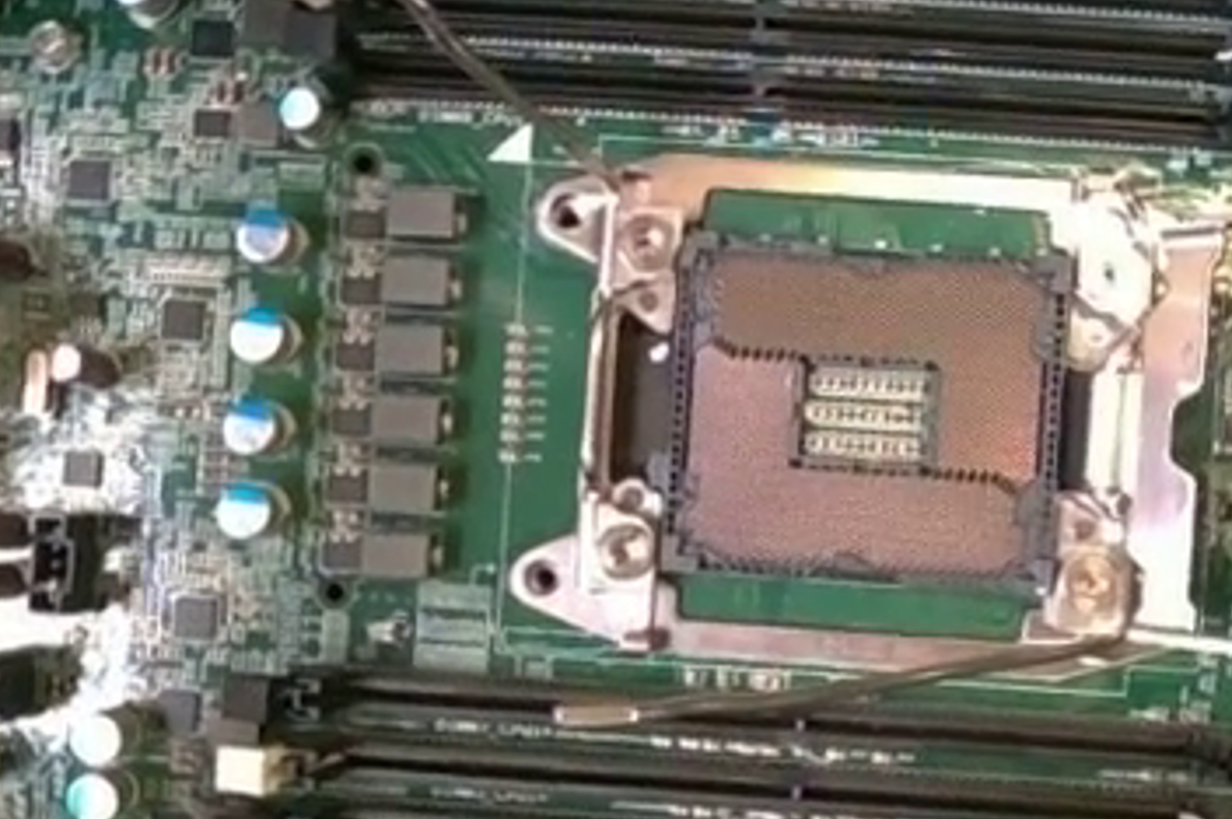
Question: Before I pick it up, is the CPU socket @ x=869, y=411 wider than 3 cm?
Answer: Yes.

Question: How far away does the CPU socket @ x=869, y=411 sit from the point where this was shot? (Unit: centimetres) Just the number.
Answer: 21.0

